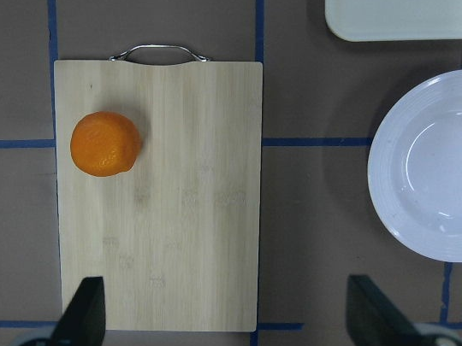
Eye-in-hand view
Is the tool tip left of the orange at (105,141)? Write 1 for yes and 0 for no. 0
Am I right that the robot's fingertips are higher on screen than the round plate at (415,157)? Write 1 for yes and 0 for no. 0.
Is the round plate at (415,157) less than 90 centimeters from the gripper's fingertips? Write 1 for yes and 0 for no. 1
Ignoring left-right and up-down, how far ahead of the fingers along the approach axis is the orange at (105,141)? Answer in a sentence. For the fingertips to be even with the orange at (105,141), the arm must advance 0.226 meters.
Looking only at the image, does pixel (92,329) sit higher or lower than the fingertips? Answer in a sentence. In the image, pixel (92,329) appears lower than the fingertips.
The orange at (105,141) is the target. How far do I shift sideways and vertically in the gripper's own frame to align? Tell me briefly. Shift 0.094 meters to the left and 0.039 meters up.
